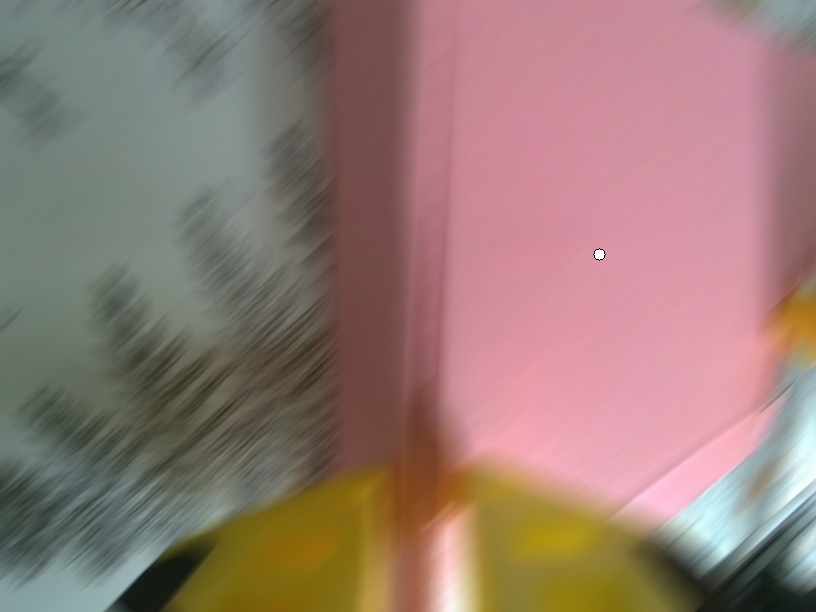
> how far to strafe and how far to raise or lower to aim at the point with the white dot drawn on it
3.8 cm to the right and 3.5 cm up, roughly.
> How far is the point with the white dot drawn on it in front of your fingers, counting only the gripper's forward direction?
Estimated 3.2 cm.
